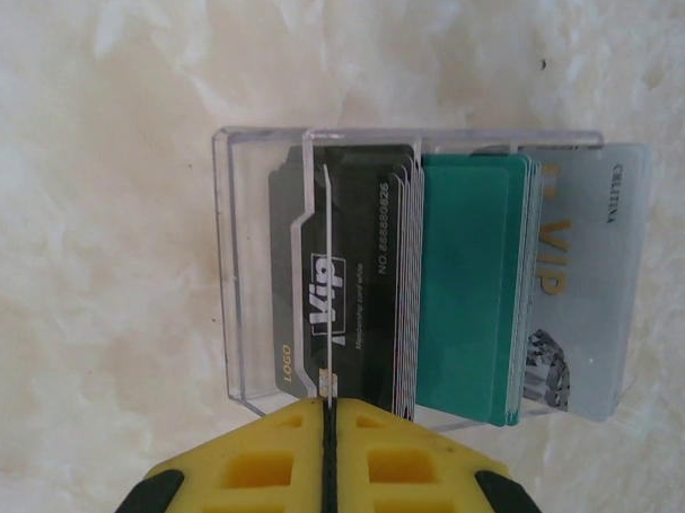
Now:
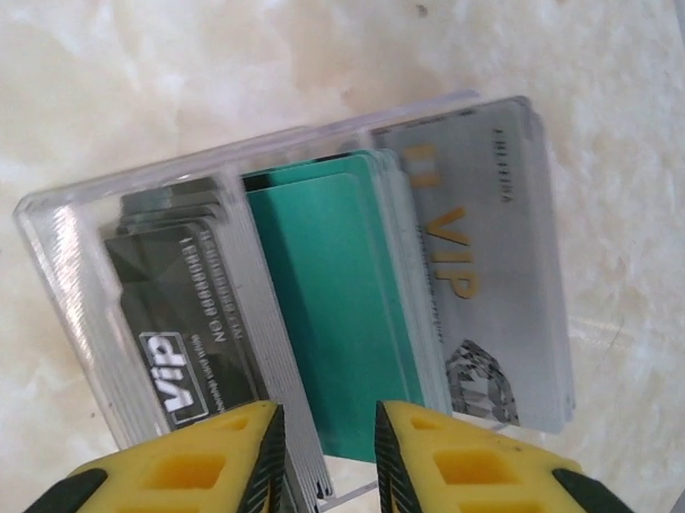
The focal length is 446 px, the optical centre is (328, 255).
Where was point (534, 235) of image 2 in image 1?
[625, 253]
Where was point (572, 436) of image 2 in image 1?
[569, 469]
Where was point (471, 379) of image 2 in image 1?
[534, 364]
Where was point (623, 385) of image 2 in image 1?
[622, 436]
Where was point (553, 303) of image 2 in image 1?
[625, 312]
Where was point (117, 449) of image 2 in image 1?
[223, 355]
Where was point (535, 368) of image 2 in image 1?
[596, 362]
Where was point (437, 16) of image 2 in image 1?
[553, 72]
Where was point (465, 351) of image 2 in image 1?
[536, 339]
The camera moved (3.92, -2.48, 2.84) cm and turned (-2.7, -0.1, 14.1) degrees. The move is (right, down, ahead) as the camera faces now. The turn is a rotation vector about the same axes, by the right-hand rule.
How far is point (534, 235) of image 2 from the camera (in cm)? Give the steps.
In image 1: (625, 253)
Lens distortion: small
With the camera's turn undone = (625, 253) rotated by (2.7, 0.1, -14.1) degrees = (616, 159)
Shift in x = 616 - 534 = 82 px
Pixels from centre = 616 - 328 = 288 px
Depth = (focal length × move right - pixels from centre × move ahead) / shift = (446 × 3.92 - 288 × 2.84) / 82 = (1748.32 - 817.92) / 82 = 930.4 / 82 = 11.3 cm
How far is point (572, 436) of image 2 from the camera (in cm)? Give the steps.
In image 1: (569, 469)
Lens distortion: small
With the camera's turn undone = (569, 469) rotated by (2.7, 0.1, -14.1) degrees = (607, 381)
Shift in y = 381 - 436 = -55 px
Pixels from centre = 381 - 255 = 126 px
Depth = (focal length × move down - pixels from centre × move ahead) / shift = (446 × (-2.48) - 126 × 2.84) / (-55) = (-1106.08 - 357.84) / (-55) = -1463.92 / (-55) = 26.6 cm
